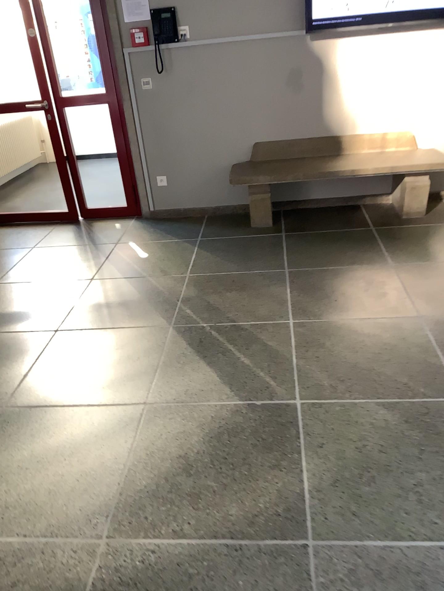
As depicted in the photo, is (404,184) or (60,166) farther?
(60,166)

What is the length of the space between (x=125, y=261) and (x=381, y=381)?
2.22 metres

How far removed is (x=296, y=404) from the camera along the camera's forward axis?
7.12ft

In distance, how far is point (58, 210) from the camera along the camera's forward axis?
4.93 meters

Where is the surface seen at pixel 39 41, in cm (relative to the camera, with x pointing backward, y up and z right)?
(-404, 206, -150)

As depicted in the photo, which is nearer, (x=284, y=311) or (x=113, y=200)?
(x=284, y=311)

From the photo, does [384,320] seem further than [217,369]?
Yes

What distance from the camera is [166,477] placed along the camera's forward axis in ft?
6.14

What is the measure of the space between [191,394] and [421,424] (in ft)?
3.25

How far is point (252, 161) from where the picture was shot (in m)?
4.26

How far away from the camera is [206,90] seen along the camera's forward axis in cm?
410

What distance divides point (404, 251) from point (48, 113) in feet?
10.4

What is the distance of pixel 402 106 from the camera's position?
4020 mm

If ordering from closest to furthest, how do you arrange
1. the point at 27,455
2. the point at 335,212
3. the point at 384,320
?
the point at 27,455
the point at 384,320
the point at 335,212

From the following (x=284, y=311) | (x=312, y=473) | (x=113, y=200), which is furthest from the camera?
(x=113, y=200)

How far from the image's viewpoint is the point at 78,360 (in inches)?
103

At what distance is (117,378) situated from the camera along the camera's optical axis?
8.04ft

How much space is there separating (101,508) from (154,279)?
1871 millimetres

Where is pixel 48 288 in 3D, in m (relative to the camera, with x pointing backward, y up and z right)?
(-3.45, 0.04, -1.22)

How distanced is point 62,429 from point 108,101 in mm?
3066

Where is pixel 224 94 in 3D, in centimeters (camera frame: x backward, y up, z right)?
(-410, 166, 1)

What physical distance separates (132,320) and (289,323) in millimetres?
930

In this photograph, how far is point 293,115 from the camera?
412 cm
